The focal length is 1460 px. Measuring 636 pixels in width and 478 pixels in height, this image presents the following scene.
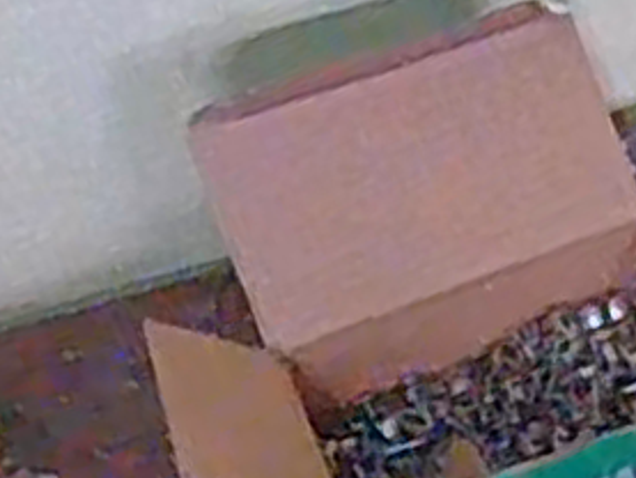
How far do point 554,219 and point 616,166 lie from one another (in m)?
0.02

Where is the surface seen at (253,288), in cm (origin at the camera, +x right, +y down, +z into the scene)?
(-1.8, 1.4, 41.0)

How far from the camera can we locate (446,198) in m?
0.42

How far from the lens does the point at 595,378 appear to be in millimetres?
416

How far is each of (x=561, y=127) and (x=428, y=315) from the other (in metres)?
0.07

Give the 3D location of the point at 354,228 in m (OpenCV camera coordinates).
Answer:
(0.011, -0.003, 0.418)

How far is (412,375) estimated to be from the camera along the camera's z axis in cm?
42.6

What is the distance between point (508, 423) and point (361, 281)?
0.193 ft

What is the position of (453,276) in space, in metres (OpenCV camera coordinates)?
(0.040, 0.011, 0.425)

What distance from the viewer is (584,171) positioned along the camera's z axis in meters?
0.42

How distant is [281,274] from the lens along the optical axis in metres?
0.41

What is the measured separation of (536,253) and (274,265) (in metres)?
0.08

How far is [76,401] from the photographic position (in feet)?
1.56

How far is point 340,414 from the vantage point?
42.0cm

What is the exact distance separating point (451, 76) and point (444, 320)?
0.232 ft

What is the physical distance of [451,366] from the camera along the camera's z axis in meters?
0.43

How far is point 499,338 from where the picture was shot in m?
0.43
